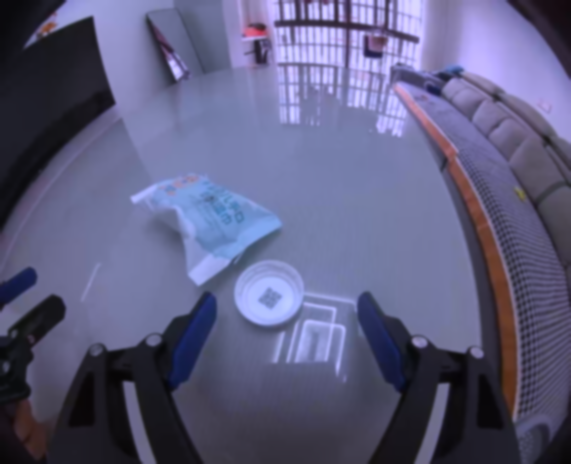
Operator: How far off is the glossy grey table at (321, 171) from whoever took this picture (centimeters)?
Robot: 20.3
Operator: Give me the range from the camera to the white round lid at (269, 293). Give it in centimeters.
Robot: 12.3
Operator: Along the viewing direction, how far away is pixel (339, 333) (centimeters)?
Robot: 11.8
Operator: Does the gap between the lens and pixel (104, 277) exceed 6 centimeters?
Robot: Yes.
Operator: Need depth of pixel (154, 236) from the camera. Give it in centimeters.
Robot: 16.7
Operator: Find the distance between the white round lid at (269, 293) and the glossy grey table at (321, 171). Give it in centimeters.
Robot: 13.3
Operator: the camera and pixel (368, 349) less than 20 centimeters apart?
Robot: Yes.
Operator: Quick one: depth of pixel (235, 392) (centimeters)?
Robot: 10.0
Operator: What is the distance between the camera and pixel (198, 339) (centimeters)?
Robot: 8.5
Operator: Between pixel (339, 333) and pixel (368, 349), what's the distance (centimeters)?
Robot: 2.0
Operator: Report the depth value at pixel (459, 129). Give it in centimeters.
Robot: 94.6
